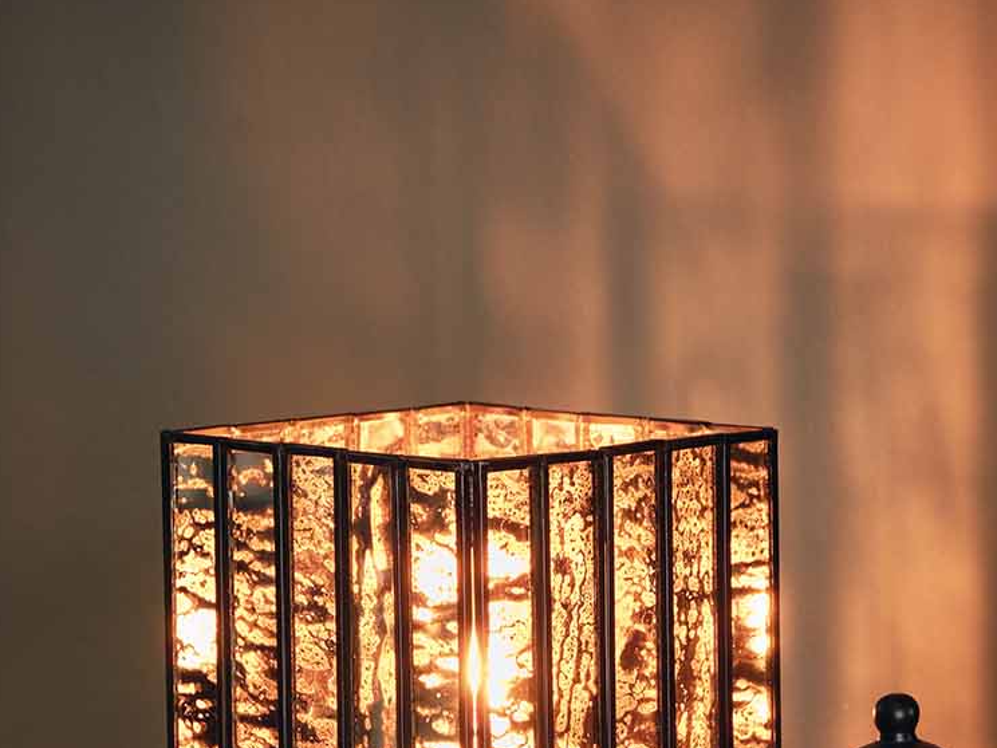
Which has the larger depth value, the lantern top rim at column 468, row 433 or pixel column 559, row 313? Answer: Pixel column 559, row 313
Assess if pixel column 298, row 304 is at a larger distance from the camera than pixel column 752, row 739. Write 1 for yes and 0 for no. Answer: 1
At what distance from the camera does pixel column 517, row 539 appear? In m, please. Answer: Around 1.46 m
Q: distance between pixel column 298, row 304 and the lantern top rim at column 468, row 433? In m, please. Answer: Around 0.41 m
Please determine how far apart pixel column 559, row 313 and pixel column 752, row 739 are. In m, please. Answer: Around 0.36 m
